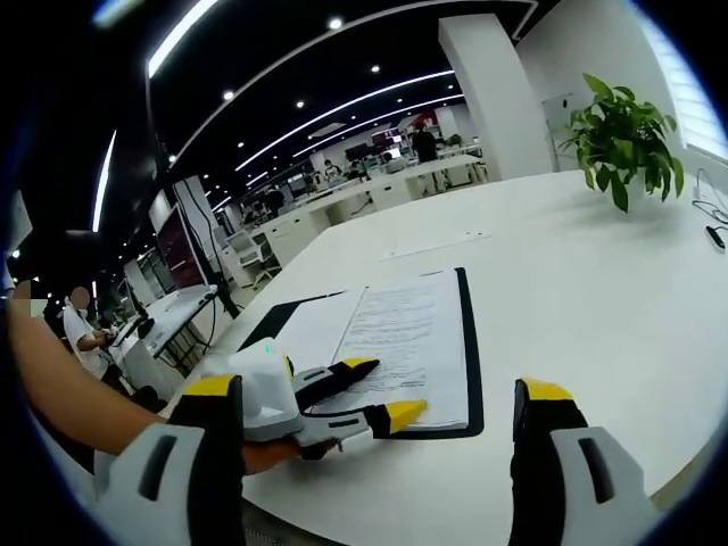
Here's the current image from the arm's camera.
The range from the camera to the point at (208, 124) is 236.7 cm.
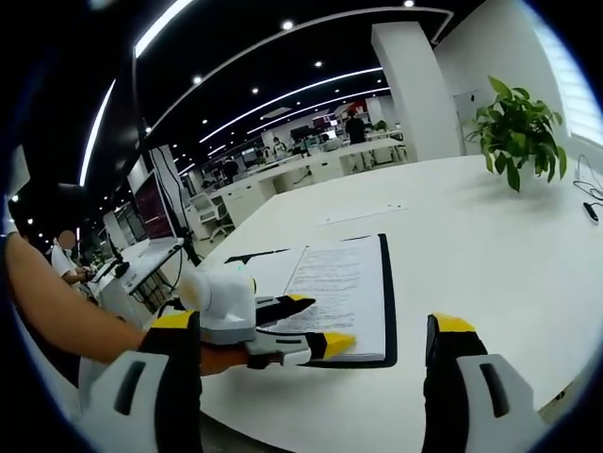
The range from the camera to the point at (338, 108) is 558.0 cm.
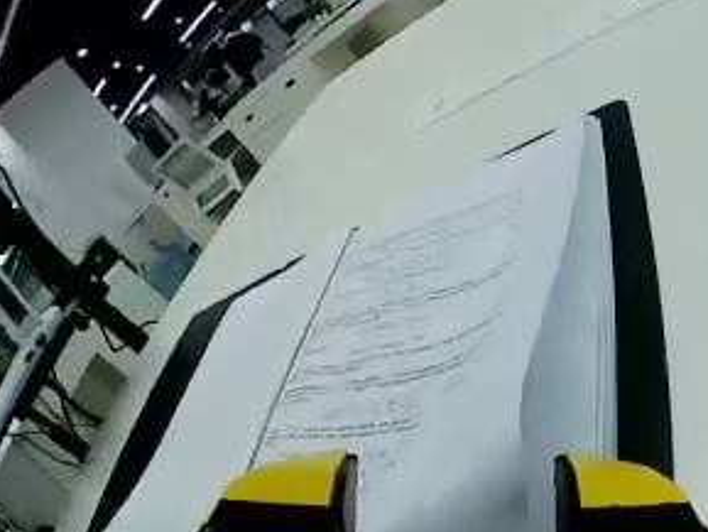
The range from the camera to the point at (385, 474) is 17.9 cm.
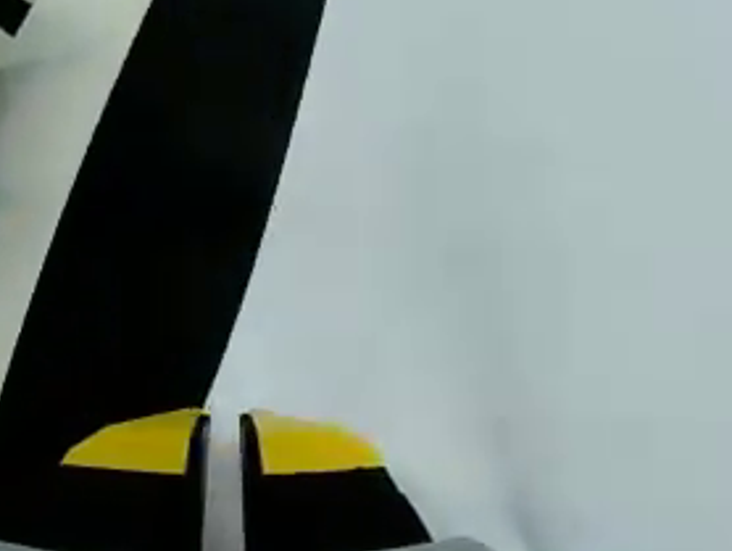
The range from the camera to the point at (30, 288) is 20.6 cm.
